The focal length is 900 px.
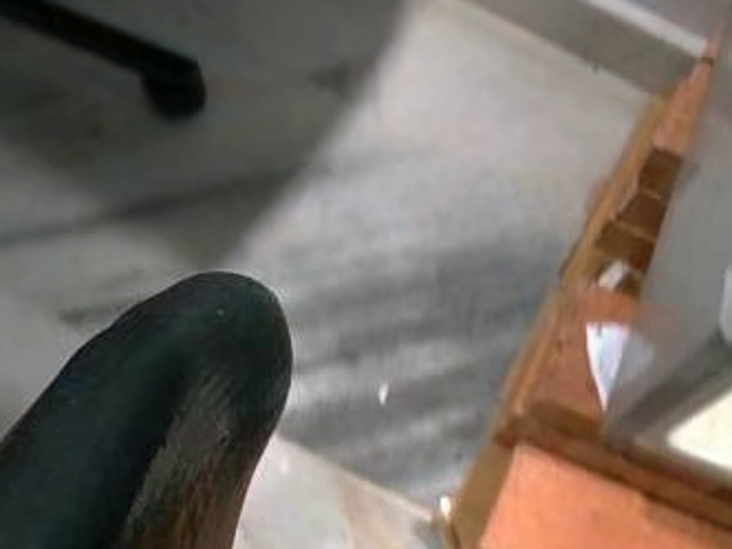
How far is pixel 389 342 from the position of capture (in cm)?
77.9

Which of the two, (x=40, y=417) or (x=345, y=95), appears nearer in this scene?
(x=40, y=417)

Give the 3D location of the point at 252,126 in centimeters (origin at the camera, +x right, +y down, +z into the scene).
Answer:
(-10.3, -13.7, 85.7)

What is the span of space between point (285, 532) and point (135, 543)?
2.212 feet

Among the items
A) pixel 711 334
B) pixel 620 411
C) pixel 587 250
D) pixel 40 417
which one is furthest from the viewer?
pixel 587 250

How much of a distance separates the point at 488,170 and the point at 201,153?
264mm

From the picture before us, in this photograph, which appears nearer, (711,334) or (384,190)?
(711,334)

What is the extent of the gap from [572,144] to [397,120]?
166mm

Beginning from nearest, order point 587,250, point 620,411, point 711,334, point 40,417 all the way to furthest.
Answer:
point 40,417
point 711,334
point 620,411
point 587,250

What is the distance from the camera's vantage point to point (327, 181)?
835 millimetres

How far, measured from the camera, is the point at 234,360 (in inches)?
3.48

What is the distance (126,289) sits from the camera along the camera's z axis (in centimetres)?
82.3

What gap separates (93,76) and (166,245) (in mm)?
185

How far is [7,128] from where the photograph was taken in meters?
0.877

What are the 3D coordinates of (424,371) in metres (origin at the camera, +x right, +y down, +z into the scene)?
(0.050, 0.083, 0.768)

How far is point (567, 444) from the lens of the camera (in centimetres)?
63.0

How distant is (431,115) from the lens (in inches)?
33.52

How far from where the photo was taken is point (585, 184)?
0.826 metres

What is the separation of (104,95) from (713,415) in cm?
63.0

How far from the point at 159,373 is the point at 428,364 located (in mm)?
701

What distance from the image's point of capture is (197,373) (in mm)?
79

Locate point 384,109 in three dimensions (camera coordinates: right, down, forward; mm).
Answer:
(19, -155, 854)

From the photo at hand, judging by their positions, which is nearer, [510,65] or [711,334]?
[711,334]
